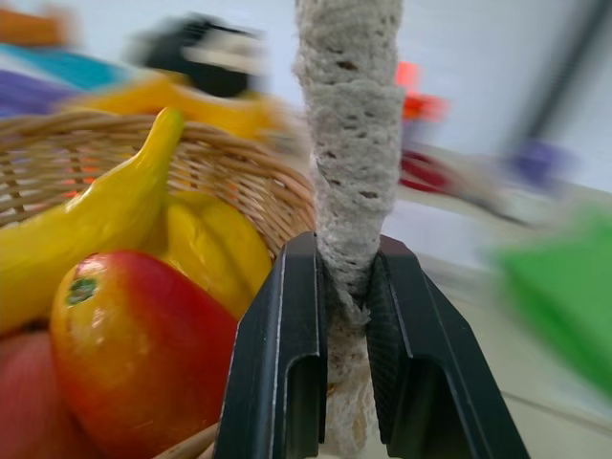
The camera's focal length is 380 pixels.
Query: Locate the red-and-yellow mango-like fruit and estimate the distance from the camera (inches).
Result: x=143, y=360, 4.4 inches
Query: How much distance lies between the point at x=323, y=246 and the point at x=69, y=247, point to point? Use inches.
Result: 5.6
Query: Say the depth of the banana seen at x=91, y=214. Use inches.
Result: 6.9
